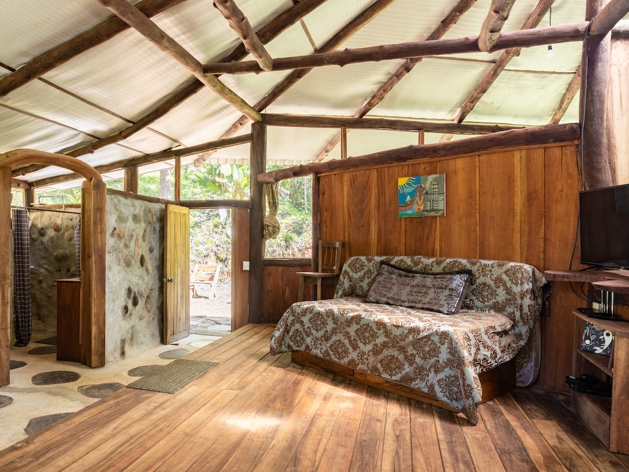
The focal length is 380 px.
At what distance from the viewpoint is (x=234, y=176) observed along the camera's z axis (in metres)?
8.70

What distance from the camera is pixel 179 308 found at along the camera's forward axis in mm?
5413

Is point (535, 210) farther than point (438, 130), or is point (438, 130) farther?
point (438, 130)

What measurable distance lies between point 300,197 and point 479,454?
4.82 metres

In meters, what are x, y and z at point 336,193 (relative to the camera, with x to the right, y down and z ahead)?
(0.27, -0.53, 4.67)

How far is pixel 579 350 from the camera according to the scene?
263 cm

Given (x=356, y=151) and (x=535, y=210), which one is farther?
(x=356, y=151)

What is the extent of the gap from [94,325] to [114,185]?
13.1 ft

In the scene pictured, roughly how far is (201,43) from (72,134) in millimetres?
2503

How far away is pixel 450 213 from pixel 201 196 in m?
8.97

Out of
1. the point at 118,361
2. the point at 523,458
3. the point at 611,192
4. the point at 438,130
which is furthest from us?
the point at 438,130

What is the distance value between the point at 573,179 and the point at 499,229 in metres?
0.69

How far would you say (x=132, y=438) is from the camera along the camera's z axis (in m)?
2.22

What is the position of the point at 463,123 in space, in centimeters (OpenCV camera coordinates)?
(222, -168, 565)

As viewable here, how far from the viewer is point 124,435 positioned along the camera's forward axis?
2.25 m

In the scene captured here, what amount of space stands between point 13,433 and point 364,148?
16.6 ft

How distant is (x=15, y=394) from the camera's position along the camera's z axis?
3290 millimetres

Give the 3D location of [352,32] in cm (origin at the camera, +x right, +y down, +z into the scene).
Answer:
(45, -240, 448)

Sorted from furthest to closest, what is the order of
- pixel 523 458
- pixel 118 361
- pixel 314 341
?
pixel 118 361
pixel 314 341
pixel 523 458

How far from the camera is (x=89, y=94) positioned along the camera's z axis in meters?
4.08

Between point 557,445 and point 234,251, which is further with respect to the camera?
point 234,251

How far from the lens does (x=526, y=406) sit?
9.05 feet

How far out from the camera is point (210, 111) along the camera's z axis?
5378mm
